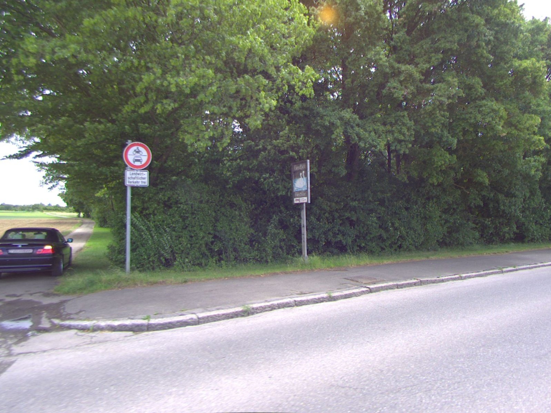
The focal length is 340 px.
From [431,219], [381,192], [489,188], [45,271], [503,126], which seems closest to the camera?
[45,271]

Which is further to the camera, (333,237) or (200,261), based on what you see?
(333,237)

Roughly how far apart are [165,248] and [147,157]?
129 inches

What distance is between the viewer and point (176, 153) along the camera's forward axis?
10767 mm

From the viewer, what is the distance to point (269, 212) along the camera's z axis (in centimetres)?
1314

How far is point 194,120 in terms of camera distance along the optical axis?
6.58m

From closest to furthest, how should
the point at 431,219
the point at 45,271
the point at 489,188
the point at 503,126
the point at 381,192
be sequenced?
the point at 45,271 → the point at 503,126 → the point at 381,192 → the point at 431,219 → the point at 489,188

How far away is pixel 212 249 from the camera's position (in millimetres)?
11451

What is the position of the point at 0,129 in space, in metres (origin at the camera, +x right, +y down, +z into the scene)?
(-11.14, -3.01, 13.15)

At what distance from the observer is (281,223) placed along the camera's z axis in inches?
559

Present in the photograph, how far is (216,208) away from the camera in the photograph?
37.8 ft

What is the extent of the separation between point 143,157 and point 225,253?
4.74m

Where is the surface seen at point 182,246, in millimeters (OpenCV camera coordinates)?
(-2882, 1180, 10249)

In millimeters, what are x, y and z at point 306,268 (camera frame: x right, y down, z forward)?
(802, 1548, 8904)

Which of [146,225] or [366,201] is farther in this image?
[366,201]

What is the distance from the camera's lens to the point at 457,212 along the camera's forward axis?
1704cm

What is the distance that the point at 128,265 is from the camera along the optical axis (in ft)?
31.4

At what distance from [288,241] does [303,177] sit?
177 inches

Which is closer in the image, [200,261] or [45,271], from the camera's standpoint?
[45,271]

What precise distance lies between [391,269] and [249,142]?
5226 millimetres

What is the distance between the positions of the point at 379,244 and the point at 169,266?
930 cm

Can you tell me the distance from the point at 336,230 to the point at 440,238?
23.8ft

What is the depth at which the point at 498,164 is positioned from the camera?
653 inches
